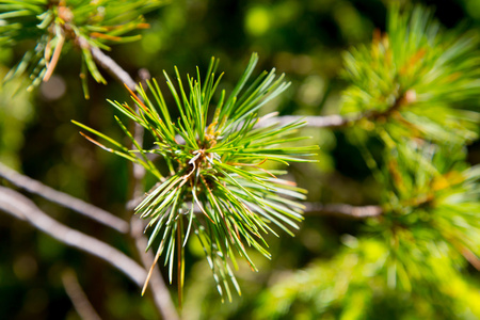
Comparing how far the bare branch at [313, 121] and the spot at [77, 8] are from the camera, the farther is the bare branch at [313, 121].
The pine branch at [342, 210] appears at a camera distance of 9.9 inches.
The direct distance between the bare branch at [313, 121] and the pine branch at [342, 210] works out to 1.9 inches.
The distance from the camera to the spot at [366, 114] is 9.5 inches.
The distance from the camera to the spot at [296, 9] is 13.1 inches.
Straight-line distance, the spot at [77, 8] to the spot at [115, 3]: 0.6 inches.
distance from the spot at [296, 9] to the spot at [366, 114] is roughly 4.9 inches
